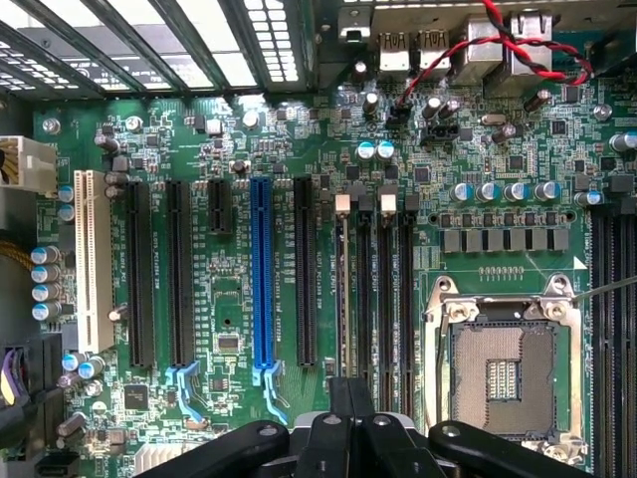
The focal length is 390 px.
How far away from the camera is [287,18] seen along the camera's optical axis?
127mm

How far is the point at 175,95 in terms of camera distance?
0.633 ft

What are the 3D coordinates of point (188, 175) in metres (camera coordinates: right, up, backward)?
(-0.064, 0.034, -0.194)

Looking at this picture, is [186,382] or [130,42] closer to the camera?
[130,42]

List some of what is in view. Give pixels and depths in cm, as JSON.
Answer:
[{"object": "open CPU socket", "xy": [503, 374], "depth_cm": 19.0}]

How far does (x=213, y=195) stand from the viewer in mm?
186

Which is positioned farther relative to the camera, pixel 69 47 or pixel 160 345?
pixel 160 345

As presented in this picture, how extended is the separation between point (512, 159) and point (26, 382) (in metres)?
0.25

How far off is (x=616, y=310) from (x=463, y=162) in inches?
4.10

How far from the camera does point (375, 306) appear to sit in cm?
19.2

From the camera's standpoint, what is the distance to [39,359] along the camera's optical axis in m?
0.18

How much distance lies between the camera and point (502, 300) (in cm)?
18.8

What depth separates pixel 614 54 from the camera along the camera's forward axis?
0.571 feet

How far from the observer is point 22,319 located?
0.624 feet

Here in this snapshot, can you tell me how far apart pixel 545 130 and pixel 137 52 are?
18.6 cm

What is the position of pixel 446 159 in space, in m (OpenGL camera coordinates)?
(0.063, 0.041, -0.191)

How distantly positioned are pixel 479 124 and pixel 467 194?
0.04 meters

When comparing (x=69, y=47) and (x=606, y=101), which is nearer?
(x=69, y=47)
